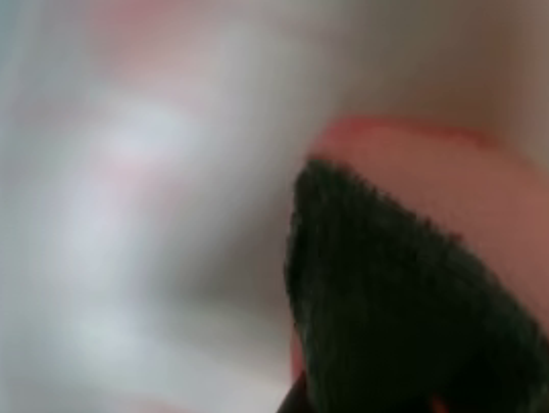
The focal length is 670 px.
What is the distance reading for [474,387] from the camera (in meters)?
0.09

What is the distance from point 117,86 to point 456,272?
55 mm

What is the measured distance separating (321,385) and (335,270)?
1.5cm

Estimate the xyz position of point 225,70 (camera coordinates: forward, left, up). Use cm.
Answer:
(9.4, 0.7, 1.9)

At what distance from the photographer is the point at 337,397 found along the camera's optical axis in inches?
3.07

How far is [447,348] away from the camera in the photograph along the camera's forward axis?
0.09 metres

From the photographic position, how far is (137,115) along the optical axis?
3.91 inches

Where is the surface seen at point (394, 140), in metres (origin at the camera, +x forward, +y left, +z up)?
(0.091, -0.017, 0.009)

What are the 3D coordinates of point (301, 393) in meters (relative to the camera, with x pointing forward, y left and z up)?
(0.085, -0.004, -0.023)

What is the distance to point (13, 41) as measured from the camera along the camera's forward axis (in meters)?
0.10

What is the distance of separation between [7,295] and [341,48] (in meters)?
0.07

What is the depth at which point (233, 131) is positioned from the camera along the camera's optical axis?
97mm

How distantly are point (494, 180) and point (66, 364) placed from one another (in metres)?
0.08

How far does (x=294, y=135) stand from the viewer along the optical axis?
0.313 feet

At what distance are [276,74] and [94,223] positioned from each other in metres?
0.04

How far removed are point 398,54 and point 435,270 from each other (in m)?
0.03

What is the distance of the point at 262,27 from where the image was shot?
0.299ft

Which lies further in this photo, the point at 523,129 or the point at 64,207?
the point at 64,207

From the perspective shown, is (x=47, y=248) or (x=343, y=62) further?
(x=47, y=248)

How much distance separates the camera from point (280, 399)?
109 millimetres
